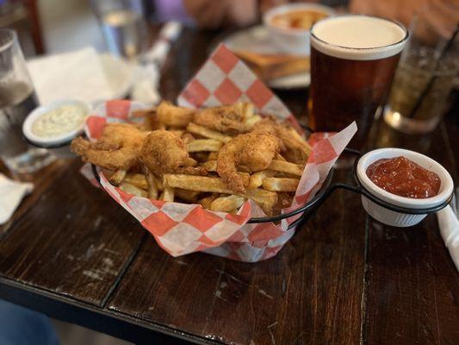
Question: Need depth of the pint glass of dark beer at (351, 72) from the camera.
Answer: 47.3 centimeters.

Question: Give the depth of the pile of french fries relative to the camera.
Answer: 46.8 centimeters.

Question: What's the depth of the white ramekin at (396, 198) in this frame?
Answer: 40.5 centimeters.

Question: depth of the black metal basket
Answer: 42.7 centimeters.

Question: What's the range from the camera to pixel (108, 272)?
Answer: 45.4 centimeters.

Question: How far is the red and white checkered paper from where the picture was taken?
Answer: 40.6 centimeters.

